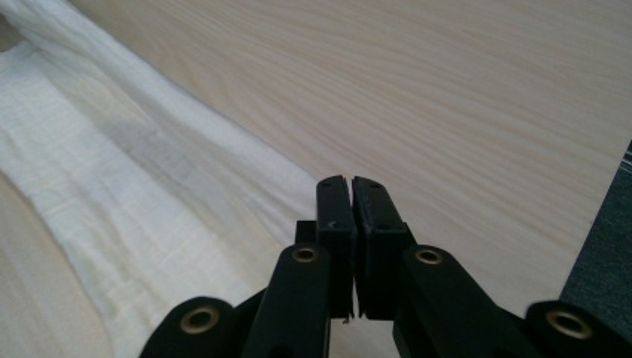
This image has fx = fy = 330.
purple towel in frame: no
pixel (373, 334) distance from lens: 139 mm
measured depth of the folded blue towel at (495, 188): no folded blue towel in this image
distance from camera to the towel at (112, 172): 191 mm
pixel (26, 313) z-depth: 148 mm
